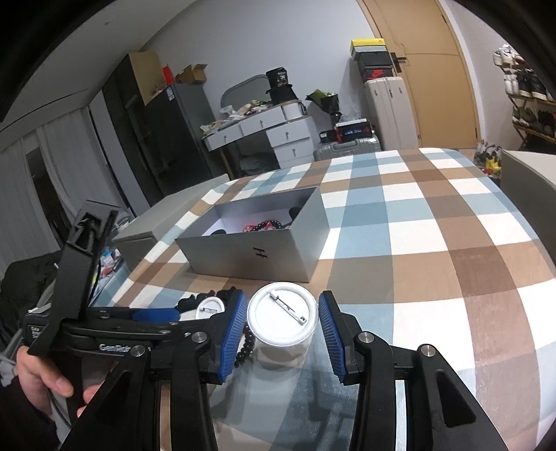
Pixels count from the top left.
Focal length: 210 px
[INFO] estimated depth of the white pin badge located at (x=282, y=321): 0.117 meters
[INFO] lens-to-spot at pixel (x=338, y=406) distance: 0.103 meters
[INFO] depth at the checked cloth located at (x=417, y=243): 0.199 meters
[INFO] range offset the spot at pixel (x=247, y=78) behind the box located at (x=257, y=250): 1.486 meters
